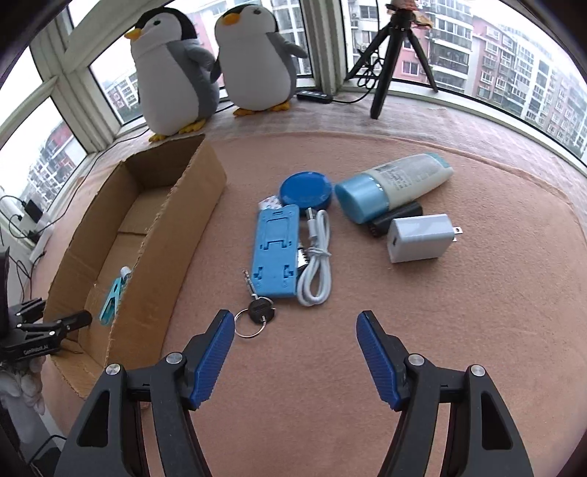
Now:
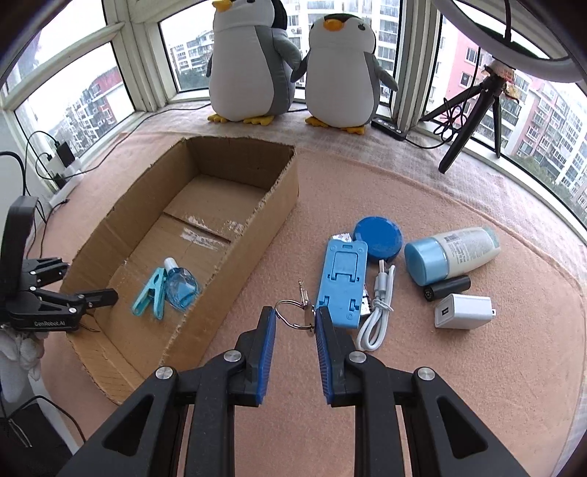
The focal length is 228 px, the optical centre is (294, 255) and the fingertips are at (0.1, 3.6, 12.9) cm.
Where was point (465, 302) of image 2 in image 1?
[414, 225]
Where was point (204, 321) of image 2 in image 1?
[146, 307]
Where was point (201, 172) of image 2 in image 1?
[145, 187]
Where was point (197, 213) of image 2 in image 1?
[144, 222]
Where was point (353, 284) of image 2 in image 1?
[285, 250]
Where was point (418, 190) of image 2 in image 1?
[348, 140]
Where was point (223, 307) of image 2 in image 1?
[167, 294]
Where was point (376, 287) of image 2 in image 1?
[310, 237]
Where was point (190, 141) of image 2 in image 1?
[127, 161]
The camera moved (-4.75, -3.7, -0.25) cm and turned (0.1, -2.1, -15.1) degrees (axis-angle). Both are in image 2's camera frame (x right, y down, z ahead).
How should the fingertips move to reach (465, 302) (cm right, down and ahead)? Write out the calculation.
In image 1: (414, 225)
Lens distortion: too large to triangulate
Depth by eye ≈ 14.3 cm
Right of the camera ≈ 13.8 cm
Down from the camera ≈ 3.8 cm
From the fingertips = (right, down, depth) − fingertips = (13.8, 3.8, 14.3) − (0.1, 3.6, 12.9) = (13.7, 0.2, 1.4) cm
Between the fingers? no
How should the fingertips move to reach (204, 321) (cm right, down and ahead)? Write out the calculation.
In image 1: (146, 307)
Lens distortion: too large to triangulate
Depth by eye ≈ 14.4 cm
Right of the camera ≈ -6.2 cm
Down from the camera ≈ 4.6 cm
From the fingertips = (right, down, depth) − fingertips = (-6.2, 4.6, 14.4) − (0.1, 3.6, 12.9) = (-6.3, 1.0, 1.5) cm
Between the fingers? no
